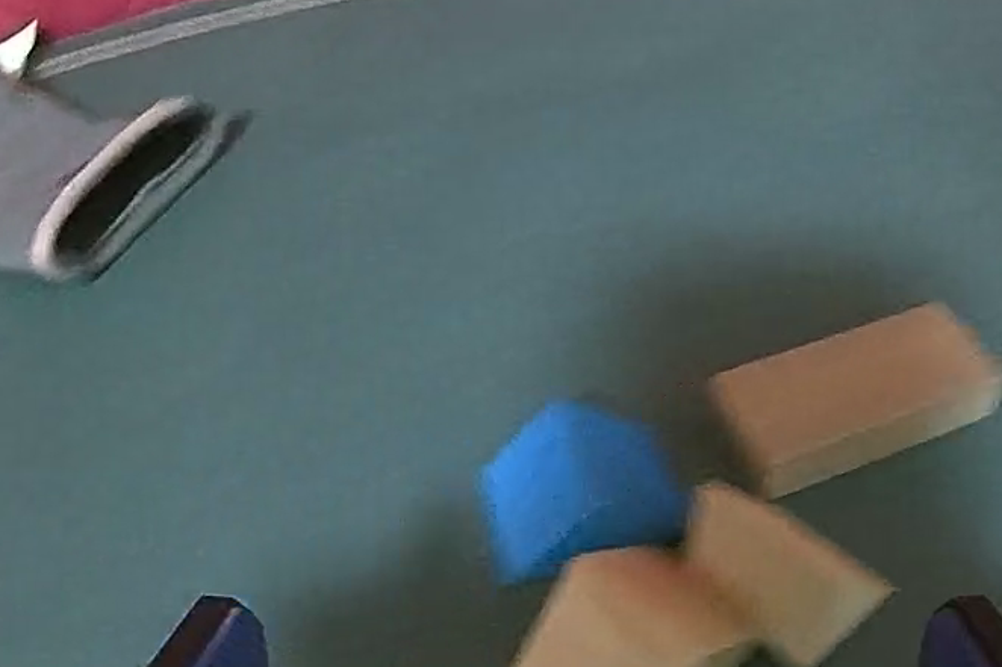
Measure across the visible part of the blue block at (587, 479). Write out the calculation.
True size ≈ 4.0 cm
Edges: (482, 509), (668, 458)
Size in the image = √((668 - 482)² + (509 - 458)²) = 193 px
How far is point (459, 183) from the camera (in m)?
0.281
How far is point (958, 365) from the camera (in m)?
0.194
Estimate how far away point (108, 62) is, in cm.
38.1
